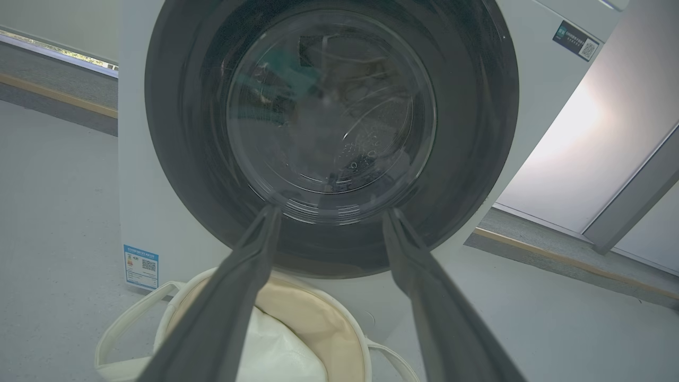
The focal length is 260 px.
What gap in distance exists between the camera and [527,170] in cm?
153.7

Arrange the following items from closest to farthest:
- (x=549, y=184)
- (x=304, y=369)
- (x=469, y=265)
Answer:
(x=304, y=369), (x=469, y=265), (x=549, y=184)

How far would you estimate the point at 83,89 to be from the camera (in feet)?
3.579

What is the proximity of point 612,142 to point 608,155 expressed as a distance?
0.275 feet

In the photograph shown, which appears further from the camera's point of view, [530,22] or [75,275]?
[75,275]

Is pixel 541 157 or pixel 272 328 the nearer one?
pixel 272 328

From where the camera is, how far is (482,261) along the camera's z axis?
1.221m

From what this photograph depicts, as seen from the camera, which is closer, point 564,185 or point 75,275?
point 75,275

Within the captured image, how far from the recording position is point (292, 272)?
0.466 metres

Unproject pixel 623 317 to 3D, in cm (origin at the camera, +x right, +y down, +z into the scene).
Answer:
(145.0, 67.1, 122.4)

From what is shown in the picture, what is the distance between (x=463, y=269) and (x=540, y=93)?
3.076ft

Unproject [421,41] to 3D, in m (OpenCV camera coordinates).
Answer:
(0.107, -0.184, 0.327)

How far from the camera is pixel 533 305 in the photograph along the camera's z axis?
1.065 meters

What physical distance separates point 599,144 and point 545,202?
17.46 inches

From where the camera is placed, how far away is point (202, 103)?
36.1 cm

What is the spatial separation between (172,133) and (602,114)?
6.524ft

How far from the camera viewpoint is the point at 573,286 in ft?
4.345

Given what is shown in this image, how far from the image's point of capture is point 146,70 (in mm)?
320

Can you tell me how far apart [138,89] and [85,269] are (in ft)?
1.619

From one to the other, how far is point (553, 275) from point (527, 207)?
472mm

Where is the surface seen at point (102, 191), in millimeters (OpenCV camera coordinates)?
(-733, 20, 789)

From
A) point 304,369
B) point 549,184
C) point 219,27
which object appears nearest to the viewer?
point 219,27

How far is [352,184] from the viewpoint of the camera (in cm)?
46.0
